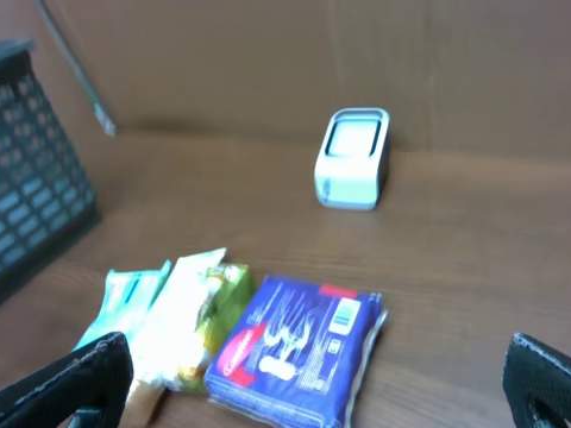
Of the surface at 157,279 and the surface at 68,114, the camera is farther from the surface at 68,114.
Comparing the surface at 70,106 and the surface at 547,250, the more distant object is the surface at 70,106.
The picture puts the surface at 79,133 at a depth of 105.2 cm.
Ranking the surface at 271,363 and the surface at 402,142 by depth, the farther comes out as the surface at 402,142.
